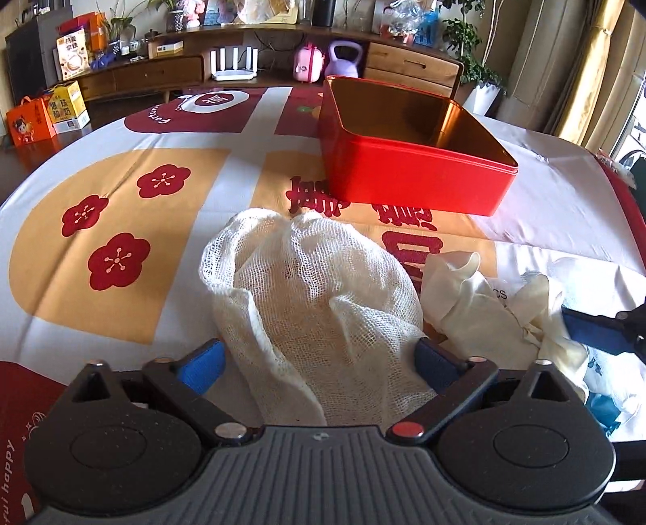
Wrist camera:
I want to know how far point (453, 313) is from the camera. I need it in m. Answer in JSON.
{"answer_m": 0.159}
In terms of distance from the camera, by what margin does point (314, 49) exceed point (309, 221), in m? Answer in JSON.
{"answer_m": 1.070}
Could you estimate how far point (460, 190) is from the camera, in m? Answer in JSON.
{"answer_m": 0.246}
